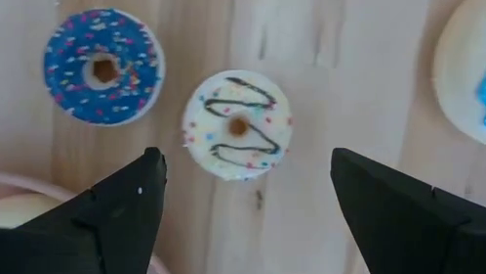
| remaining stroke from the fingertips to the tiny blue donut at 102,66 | 1.2 in |
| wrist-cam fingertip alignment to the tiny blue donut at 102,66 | Left: 2.3 in, up: 1.0 in |
